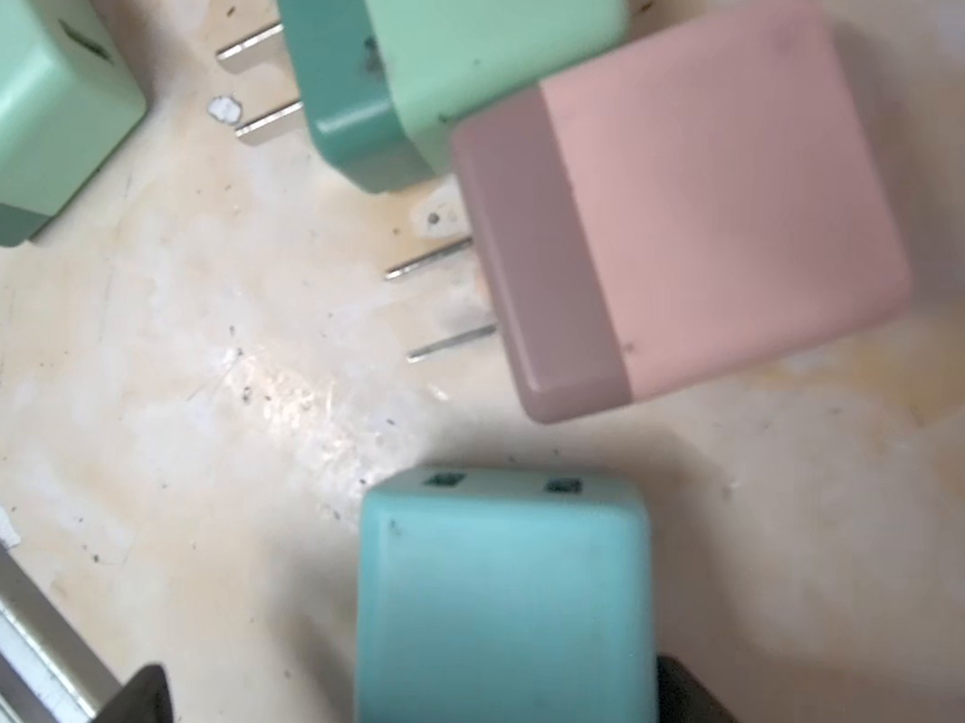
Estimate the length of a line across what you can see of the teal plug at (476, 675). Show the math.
Actual size ≈ 4.1 cm
Edges: (356, 675), (657, 675)
Apparent size = 657 − 356 = 301 px
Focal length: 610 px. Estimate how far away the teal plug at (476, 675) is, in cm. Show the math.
Depth = focal length × actual size ÷ apparent size = 610 × 4.1 ÷ 301 = 8.3 cm
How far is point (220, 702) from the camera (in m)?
0.126
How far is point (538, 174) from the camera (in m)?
0.078
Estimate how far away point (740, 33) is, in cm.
7.2
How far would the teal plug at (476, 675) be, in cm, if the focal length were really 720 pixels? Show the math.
Depth = focal length × actual size ÷ apparent size = 720 × 4.1 ÷ 301 = 9.8 cm
